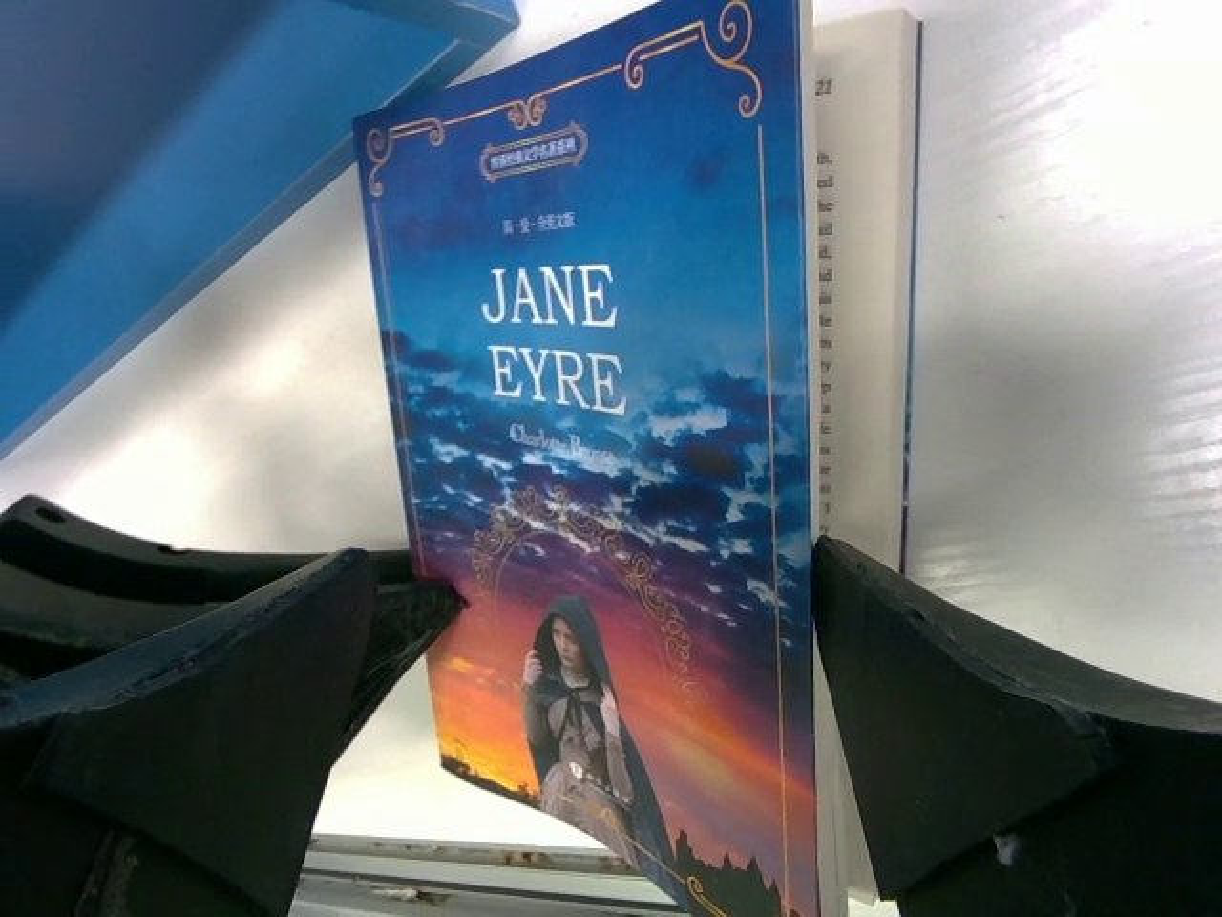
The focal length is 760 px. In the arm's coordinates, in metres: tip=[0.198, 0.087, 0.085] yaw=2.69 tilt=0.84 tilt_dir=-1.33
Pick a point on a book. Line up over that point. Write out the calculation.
Book: at (587, 211)
Where the gripper would land: (655, 525)
Offset right in the picture ≈ -0.019 m
Offset up in the picture ≈ 0.067 m
Picture right, in the arm's axes = (cos(yaw), sin(yaw)) = (cos(2.69), sin(2.69)) = (-0.900, 0.436)
Picture up, in the arm's axes = (-sin(yaw), cos(yaw)) = (-0.436, -0.900)
Move = offset right × picture right + offset up × picture up = -0.019 × (-0.900, 0.436) + 0.067 × (-0.436, -0.900) = (-0.012, -0.069) m
New position = tip + move = (0.198, 0.087) + (-0.012, -0.069) = (0.186, 0.018) m
Length of the move = √((-0.012)² + (-0.069)²) = 0.070 m
Lined up to begin with (within 0.02 m)? 0.070 ≥ 0.02, so no
